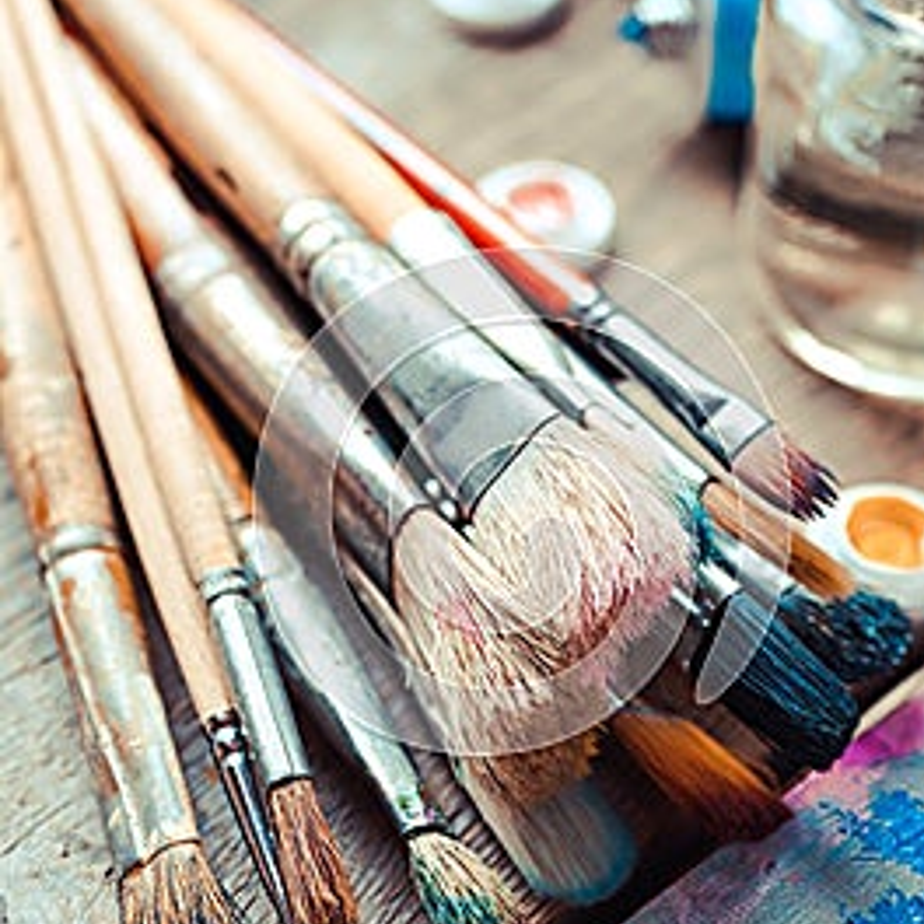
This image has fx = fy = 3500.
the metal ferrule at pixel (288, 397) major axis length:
39 mm
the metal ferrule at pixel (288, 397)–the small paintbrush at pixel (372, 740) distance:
36 mm
